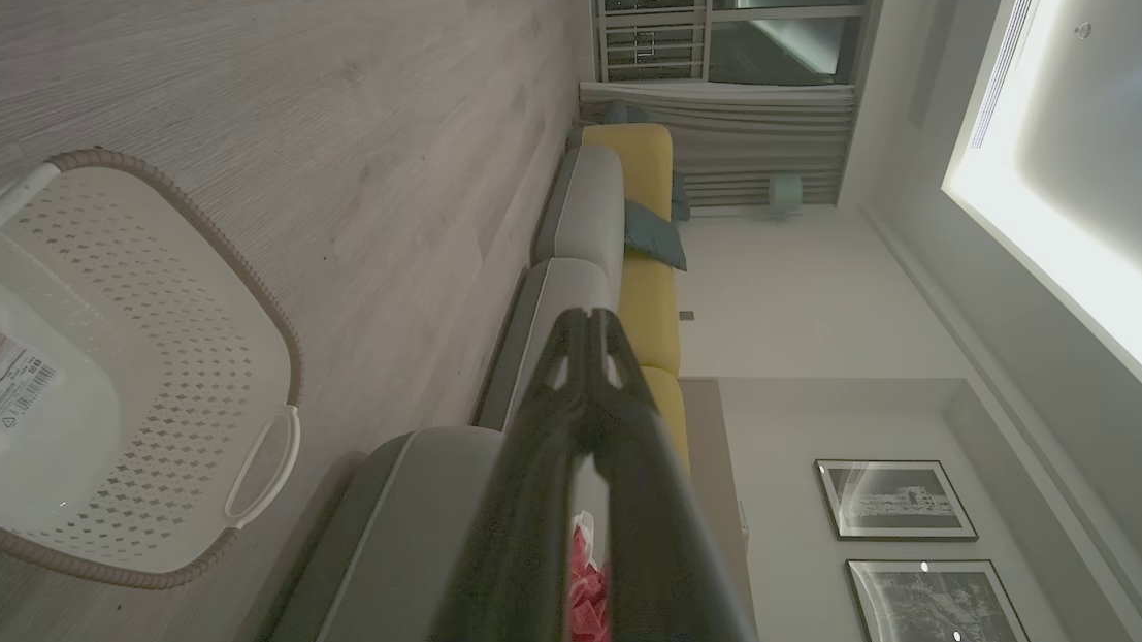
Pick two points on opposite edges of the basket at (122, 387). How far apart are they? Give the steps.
True size ≈ 28.8 cm
Edges: (122, 155), (122, 584)
Size in pixels = 584 − 155 = 429 px
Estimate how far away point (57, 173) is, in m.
0.303
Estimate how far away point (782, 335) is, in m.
3.254
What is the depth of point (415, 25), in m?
1.132
